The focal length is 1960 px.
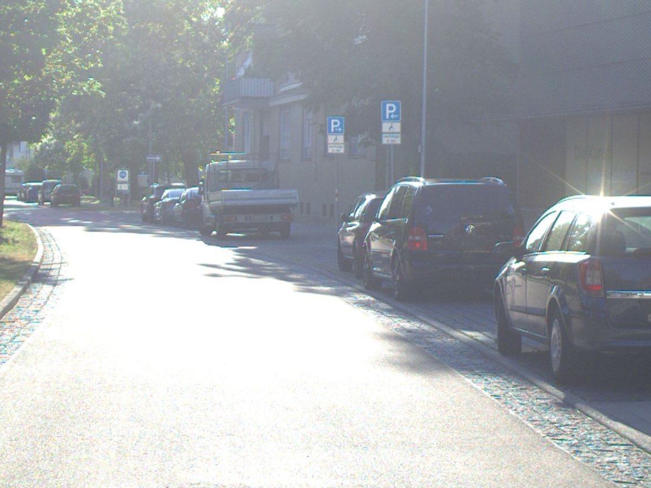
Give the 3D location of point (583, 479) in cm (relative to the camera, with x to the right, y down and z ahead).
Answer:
(144, 131, 1097)

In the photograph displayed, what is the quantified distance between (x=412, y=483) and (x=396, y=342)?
919cm

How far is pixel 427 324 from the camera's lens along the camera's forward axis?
22538mm

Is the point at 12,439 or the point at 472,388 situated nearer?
the point at 12,439

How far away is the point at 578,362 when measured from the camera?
15.5 m

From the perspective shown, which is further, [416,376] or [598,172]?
[598,172]

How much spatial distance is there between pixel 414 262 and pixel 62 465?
610 inches

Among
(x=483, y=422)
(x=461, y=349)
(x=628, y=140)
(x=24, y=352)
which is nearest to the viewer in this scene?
(x=483, y=422)

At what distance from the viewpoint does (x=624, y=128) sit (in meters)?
48.9

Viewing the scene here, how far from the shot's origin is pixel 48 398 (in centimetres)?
1402

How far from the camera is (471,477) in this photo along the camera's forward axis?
35.4 feet

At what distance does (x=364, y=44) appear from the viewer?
54619 mm

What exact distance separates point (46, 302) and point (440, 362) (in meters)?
8.26

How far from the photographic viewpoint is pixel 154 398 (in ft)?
45.7

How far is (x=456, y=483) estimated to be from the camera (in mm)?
10545

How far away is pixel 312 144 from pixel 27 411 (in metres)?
59.6

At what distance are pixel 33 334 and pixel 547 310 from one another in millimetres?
5688

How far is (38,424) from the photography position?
1260 cm

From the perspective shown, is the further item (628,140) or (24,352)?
(628,140)

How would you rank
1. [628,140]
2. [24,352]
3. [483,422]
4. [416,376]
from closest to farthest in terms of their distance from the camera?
[483,422], [416,376], [24,352], [628,140]

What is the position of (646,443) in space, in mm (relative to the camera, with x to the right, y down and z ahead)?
(2049, 1269, 12593)

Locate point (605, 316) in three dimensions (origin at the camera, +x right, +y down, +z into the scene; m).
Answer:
(2.13, 0.55, 14.96)

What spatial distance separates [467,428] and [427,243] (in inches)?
498
